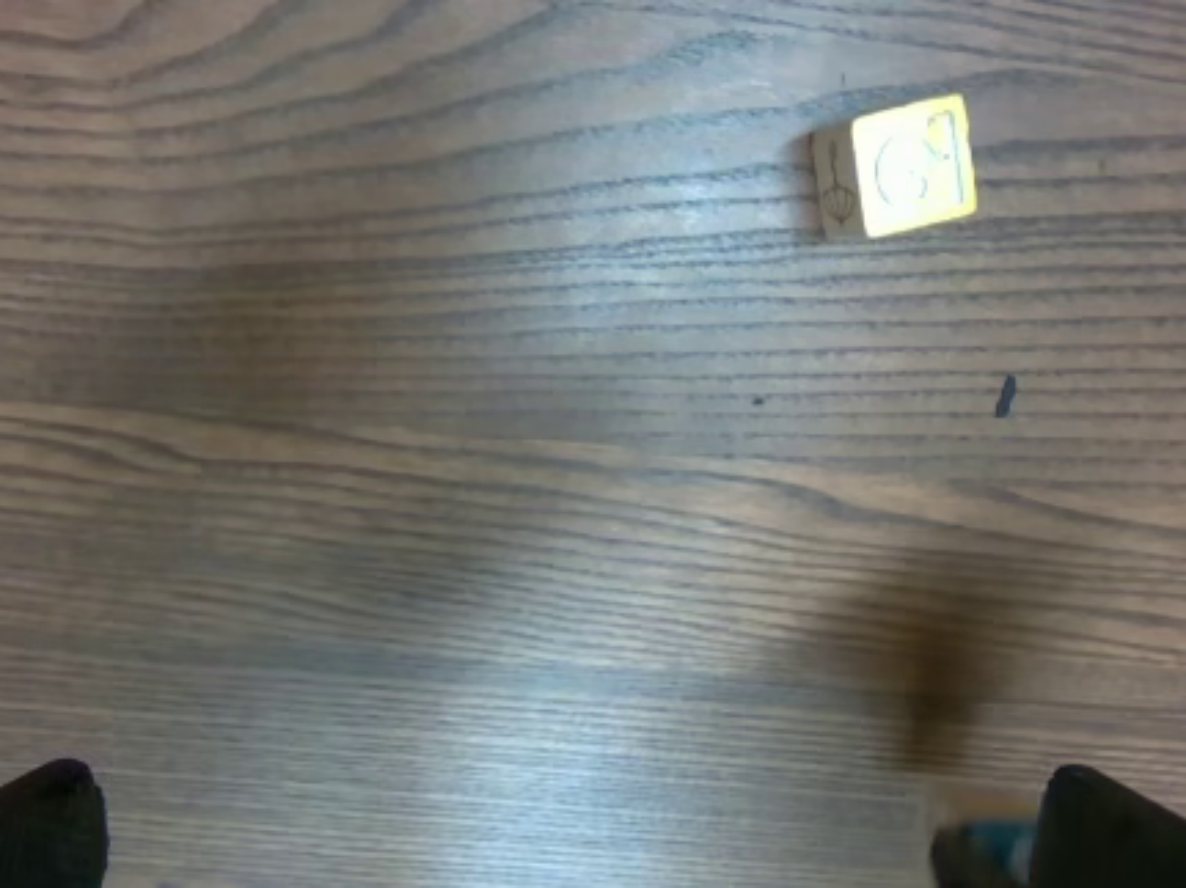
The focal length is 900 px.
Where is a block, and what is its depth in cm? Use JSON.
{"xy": [892, 160], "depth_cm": 22.4}
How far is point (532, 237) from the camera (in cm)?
25.4
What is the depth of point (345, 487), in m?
0.270
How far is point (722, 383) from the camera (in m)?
0.268
